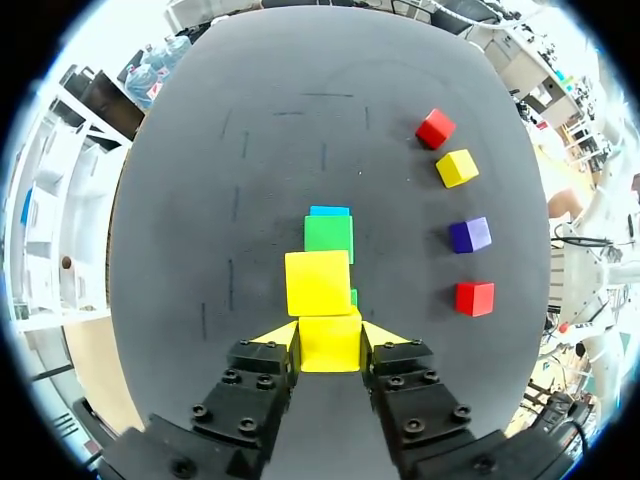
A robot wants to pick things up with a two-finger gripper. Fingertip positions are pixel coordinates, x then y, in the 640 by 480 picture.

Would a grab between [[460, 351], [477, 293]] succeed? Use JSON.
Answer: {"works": false, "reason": "finger_hits_object"}

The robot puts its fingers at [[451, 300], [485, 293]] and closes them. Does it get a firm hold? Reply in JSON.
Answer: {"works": true}

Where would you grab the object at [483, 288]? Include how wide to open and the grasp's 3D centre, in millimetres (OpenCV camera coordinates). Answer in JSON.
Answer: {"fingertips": [[461, 327], [478, 267]], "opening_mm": 66, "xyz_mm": [149, 56, 180]}

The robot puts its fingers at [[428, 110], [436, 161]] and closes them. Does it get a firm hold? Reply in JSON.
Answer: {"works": false, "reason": "blocked"}

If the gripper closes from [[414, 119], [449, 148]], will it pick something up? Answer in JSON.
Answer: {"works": true}

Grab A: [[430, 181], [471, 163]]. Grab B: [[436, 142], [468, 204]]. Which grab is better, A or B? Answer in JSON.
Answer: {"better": "A", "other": "blocked"}

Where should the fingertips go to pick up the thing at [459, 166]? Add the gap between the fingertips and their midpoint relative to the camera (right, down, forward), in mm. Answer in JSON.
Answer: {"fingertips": [[448, 198], [457, 149]], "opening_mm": 70, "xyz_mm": [136, -79, 192]}

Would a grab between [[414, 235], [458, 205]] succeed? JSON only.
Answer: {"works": false, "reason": "slips"}

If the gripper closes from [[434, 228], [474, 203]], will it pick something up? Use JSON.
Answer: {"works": false, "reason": "slips"}

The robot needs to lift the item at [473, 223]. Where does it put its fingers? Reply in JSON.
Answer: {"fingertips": [[458, 203], [472, 269]]}

